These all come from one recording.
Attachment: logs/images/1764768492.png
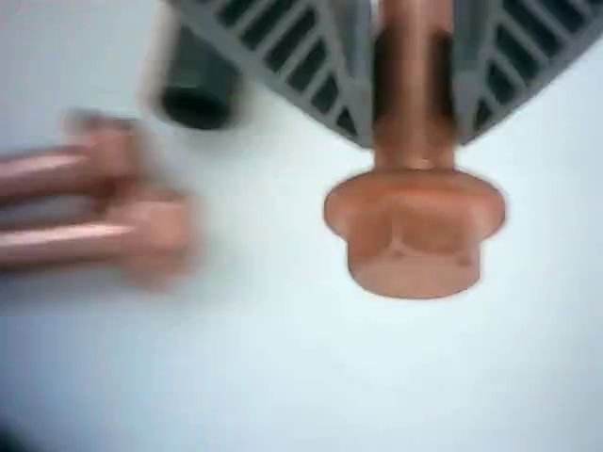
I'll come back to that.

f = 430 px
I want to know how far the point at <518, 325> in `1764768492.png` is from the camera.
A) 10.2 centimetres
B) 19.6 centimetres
B

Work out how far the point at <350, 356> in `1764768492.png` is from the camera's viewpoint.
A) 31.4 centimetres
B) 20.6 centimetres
B

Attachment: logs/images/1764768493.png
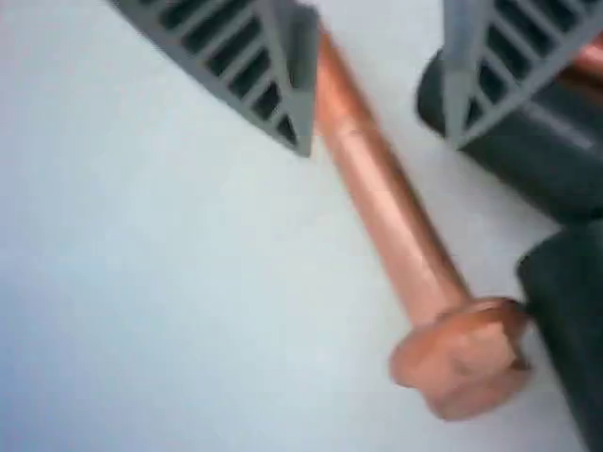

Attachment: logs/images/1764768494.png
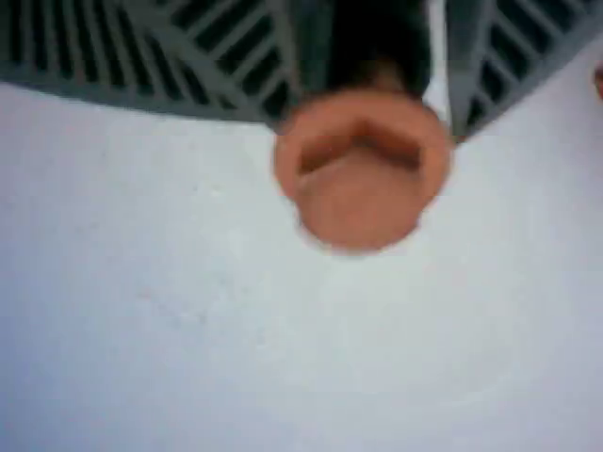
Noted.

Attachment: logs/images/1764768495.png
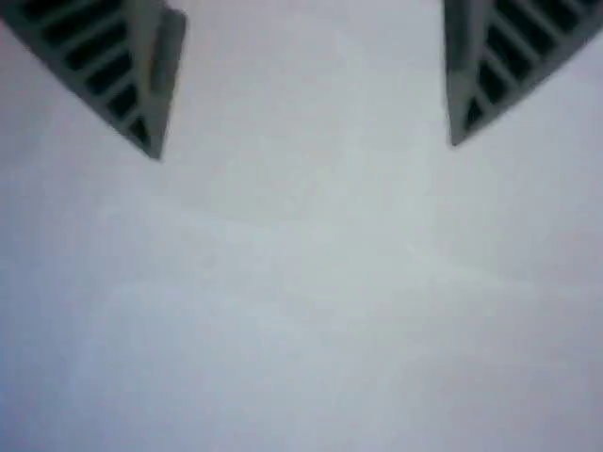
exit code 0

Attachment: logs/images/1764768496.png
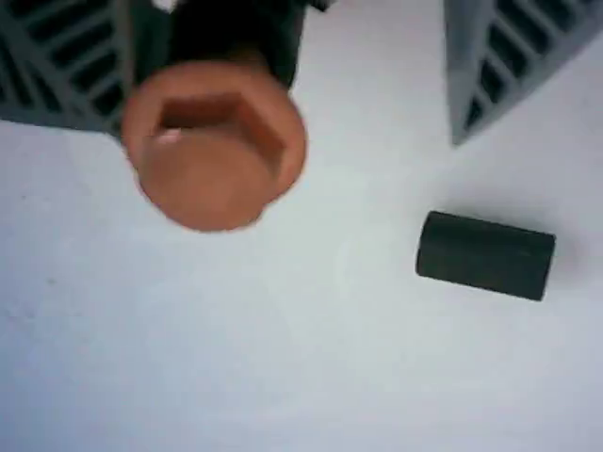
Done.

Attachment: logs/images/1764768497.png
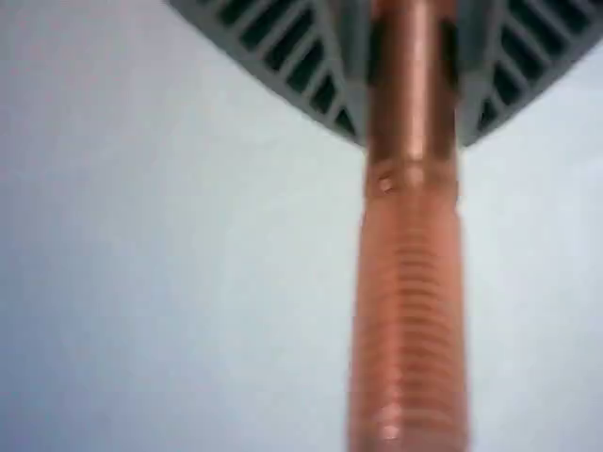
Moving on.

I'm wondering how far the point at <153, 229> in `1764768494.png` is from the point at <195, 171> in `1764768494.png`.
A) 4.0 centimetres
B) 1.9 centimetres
A

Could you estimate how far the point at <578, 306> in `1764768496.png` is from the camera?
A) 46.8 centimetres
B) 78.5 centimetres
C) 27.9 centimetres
C

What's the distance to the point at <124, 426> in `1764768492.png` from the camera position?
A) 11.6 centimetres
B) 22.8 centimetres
B

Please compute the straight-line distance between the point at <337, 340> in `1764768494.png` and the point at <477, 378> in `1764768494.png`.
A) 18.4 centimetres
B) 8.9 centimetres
B

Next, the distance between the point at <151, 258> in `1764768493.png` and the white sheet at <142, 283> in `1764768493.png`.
1.1 centimetres

